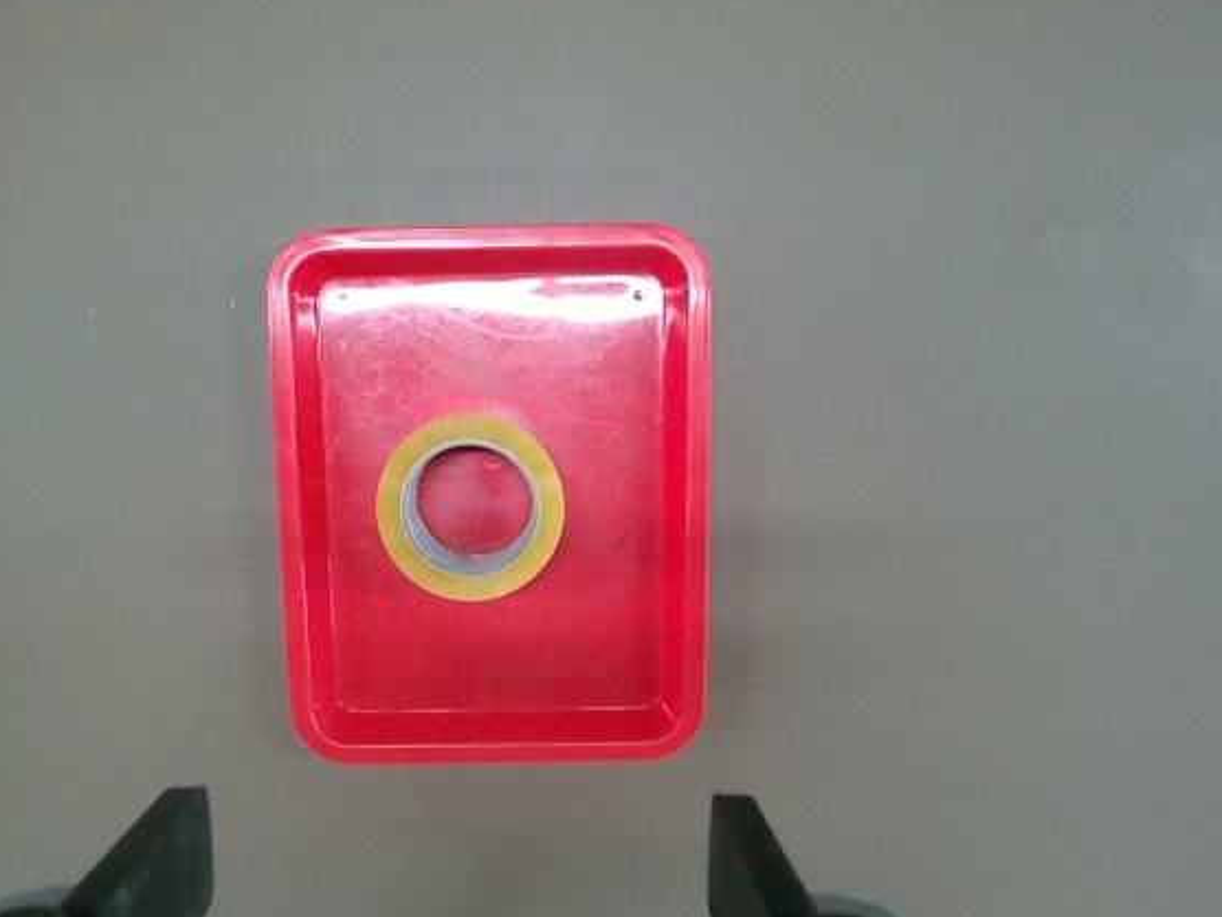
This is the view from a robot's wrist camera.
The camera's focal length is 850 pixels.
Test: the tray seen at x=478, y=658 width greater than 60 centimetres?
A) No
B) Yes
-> A) No
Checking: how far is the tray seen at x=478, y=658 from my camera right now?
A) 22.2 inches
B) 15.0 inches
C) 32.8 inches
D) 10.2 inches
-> A) 22.2 inches
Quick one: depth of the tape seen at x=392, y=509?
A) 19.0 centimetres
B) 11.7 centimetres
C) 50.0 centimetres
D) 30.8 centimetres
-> C) 50.0 centimetres
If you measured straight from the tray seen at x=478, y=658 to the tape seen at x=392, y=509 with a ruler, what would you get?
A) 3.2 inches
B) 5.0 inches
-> B) 5.0 inches
